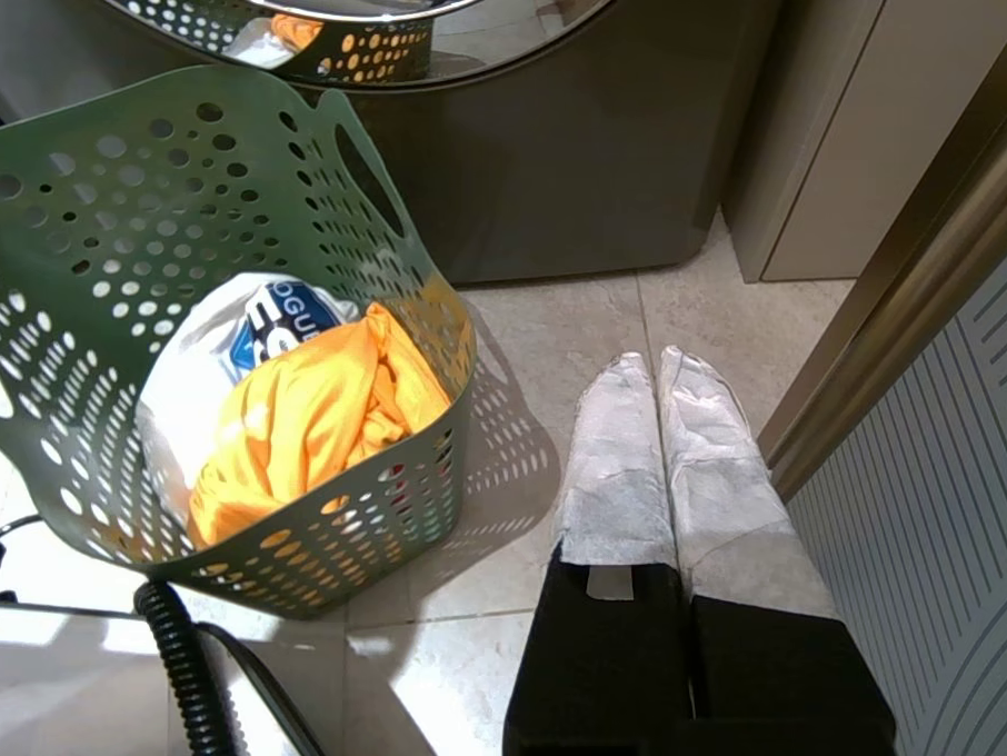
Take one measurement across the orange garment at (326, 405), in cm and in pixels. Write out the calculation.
Actual size: about 21.6 cm
Opposite edges: (197, 478), (419, 353)
Apparent size = sqrt((419 - 197)^2 + (478 - 353)^2) = 255 px
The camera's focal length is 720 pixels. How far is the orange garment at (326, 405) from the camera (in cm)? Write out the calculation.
Distance = focal length * actual size / apparent size = 720 * 21.6 / 255 = 61.0 cm
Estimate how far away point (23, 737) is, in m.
0.40
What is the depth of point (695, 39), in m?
0.61
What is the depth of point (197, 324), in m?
0.66
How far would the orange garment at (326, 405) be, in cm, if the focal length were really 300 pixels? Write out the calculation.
Distance = focal length * actual size / apparent size = 300 * 21.6 / 255 = 25.4 cm
